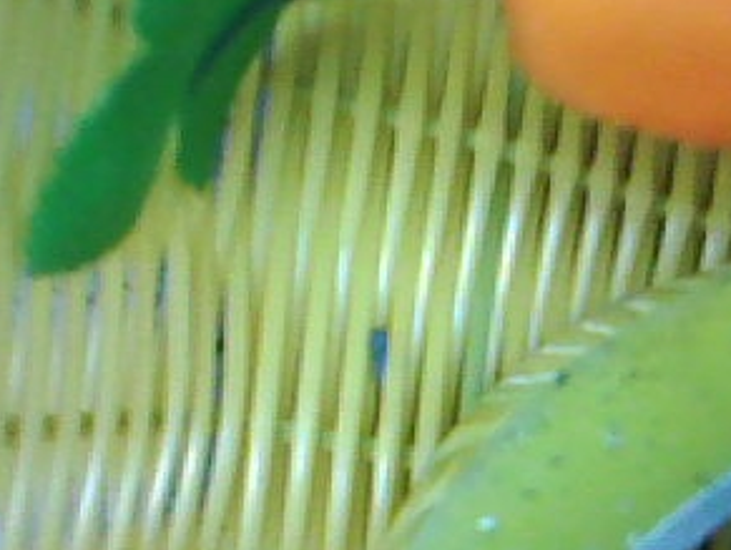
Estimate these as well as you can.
shallower of the tape near (671, 443) and the spot at pixel (136, 275) = The tape near (671, 443)
the spot at pixel (624, 385) camera range = 8.4 cm
the spot at pixel (425, 259) range from camera = 17.1 cm
